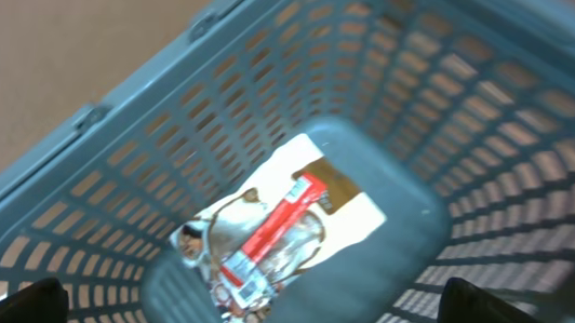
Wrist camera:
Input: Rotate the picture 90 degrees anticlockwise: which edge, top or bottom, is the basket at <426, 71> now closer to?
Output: Top.
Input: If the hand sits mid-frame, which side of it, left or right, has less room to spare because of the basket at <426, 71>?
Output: Right.
